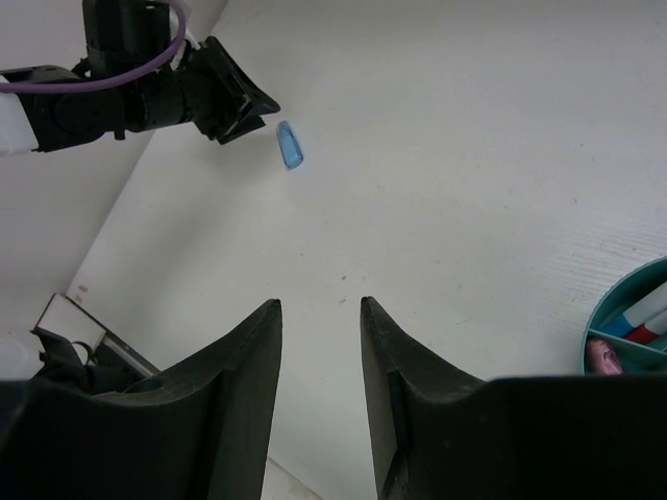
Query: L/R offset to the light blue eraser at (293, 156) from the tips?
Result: Should be 0.050 m to the left.
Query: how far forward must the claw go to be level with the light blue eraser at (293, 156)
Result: 0.374 m in the pointing direction.
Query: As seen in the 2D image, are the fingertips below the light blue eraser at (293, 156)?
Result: Yes.
